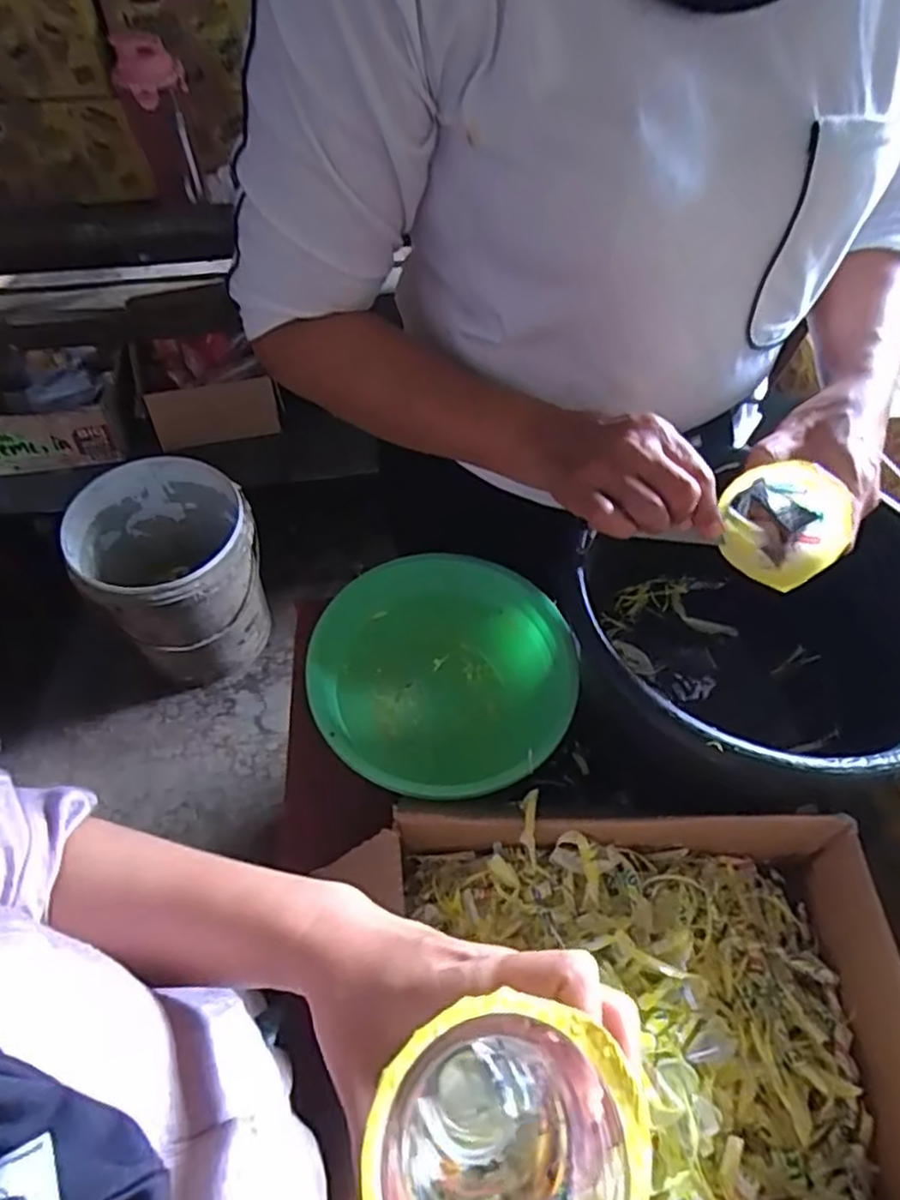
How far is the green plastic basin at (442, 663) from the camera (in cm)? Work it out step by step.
Endpoints: (303, 675), (579, 675)
Actual span ≈ 25.2 cm
Apparent span = 579 - 303 = 276 px
Focal length ≈ 680 px
Depth = focal length × actual span / apparent span = 680 × 25.2 / 276 = 62.1 cm
